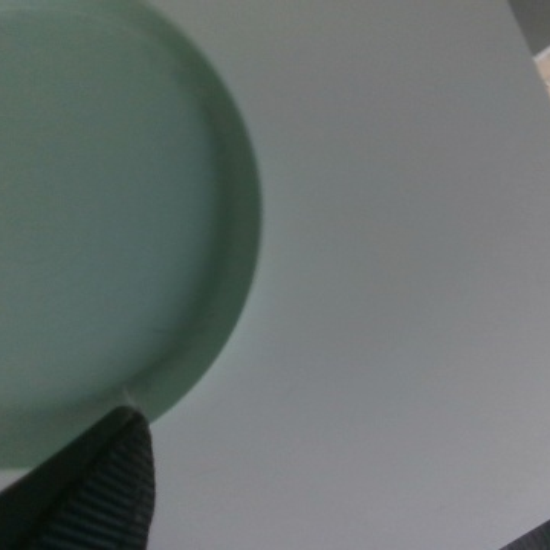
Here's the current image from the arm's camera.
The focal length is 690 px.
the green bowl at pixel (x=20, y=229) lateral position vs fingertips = Left: 13.3cm.
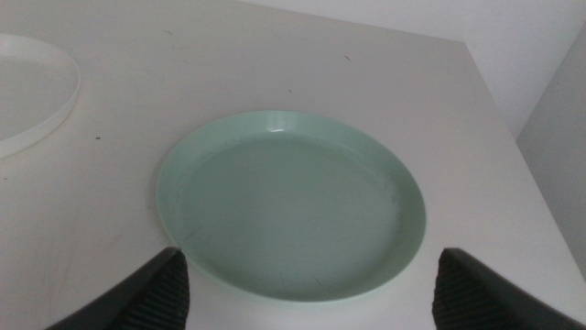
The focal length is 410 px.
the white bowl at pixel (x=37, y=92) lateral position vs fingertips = Left: 23.3cm.
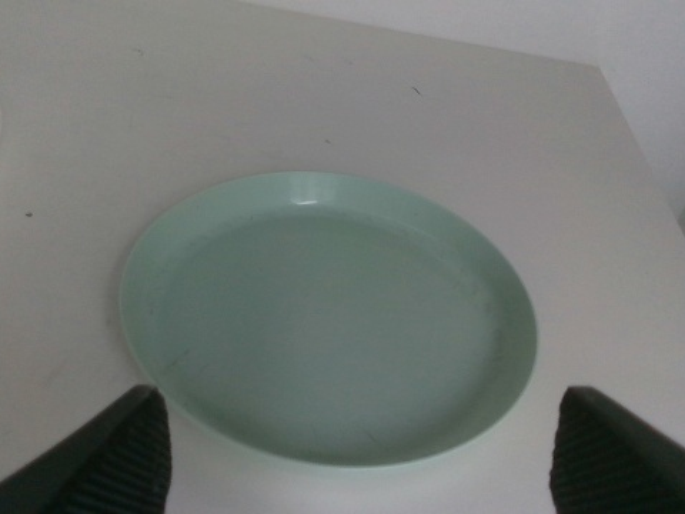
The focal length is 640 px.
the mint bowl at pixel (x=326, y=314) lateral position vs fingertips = Left: 1.1cm.
